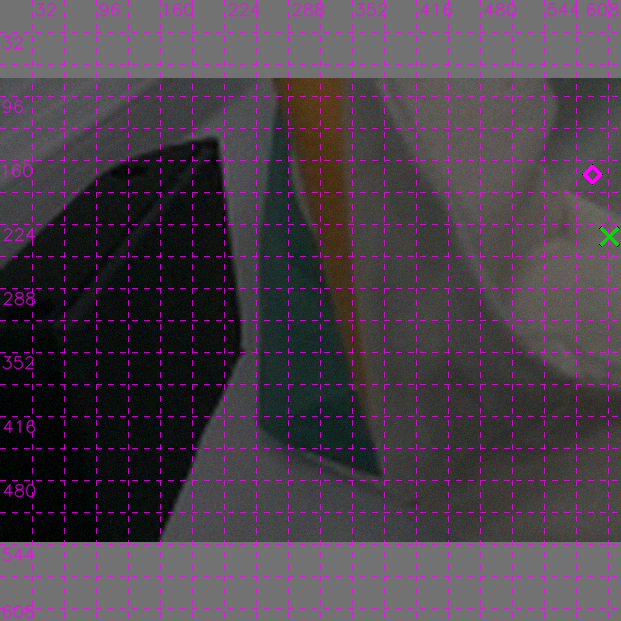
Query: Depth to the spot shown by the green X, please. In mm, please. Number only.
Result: 190
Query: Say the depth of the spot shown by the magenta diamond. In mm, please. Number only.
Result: 253
